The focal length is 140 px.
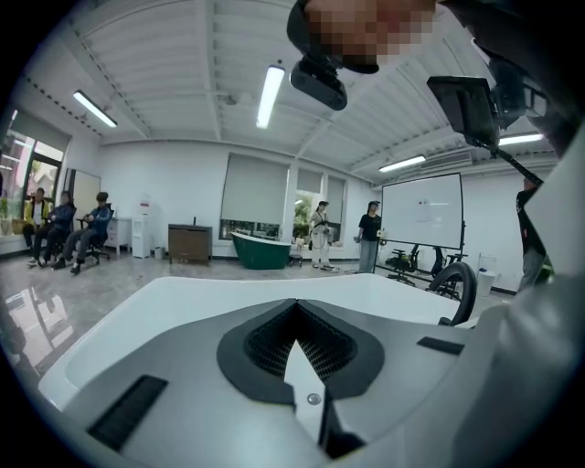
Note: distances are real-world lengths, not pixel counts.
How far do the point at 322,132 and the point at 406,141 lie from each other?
178.9cm

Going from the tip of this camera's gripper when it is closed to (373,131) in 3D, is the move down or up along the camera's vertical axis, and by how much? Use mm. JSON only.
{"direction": "up", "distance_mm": 1991}

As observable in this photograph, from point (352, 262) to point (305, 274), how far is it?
1.99 m

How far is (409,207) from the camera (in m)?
1.53

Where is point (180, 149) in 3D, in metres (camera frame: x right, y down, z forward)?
(-2.552, -1.882, 2.306)

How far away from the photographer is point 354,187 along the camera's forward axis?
13.332 ft

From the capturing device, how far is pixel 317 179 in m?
3.67

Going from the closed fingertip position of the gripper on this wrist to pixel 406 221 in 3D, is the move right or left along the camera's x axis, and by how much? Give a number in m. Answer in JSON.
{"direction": "right", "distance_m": 1.539}

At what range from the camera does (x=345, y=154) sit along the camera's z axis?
10.094 feet

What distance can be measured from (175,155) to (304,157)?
307.5 centimetres

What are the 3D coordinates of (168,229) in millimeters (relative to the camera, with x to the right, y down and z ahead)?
(-2281, -49, 2009)

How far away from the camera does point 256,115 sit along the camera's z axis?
2009mm

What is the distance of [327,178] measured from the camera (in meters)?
3.72

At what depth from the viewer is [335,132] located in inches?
90.33

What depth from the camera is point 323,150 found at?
3060mm

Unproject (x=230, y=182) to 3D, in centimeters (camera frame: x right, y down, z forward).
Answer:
(-144.9, -116.2, 291.9)

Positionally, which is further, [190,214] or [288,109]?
[190,214]

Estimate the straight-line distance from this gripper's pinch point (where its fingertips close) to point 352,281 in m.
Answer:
0.88

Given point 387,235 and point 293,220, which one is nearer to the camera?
point 387,235

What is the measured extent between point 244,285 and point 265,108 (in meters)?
2.20

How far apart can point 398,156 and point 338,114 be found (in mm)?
2080

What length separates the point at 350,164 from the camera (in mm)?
3552

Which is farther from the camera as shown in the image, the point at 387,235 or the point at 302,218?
the point at 302,218

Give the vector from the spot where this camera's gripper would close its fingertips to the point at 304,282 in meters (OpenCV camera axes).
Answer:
(0.053, 0.218, 0.605)

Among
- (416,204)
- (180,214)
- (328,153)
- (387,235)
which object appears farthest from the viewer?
(328,153)

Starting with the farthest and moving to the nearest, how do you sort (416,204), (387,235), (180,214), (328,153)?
(328,153) > (180,214) > (387,235) > (416,204)

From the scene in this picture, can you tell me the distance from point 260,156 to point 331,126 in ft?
5.73
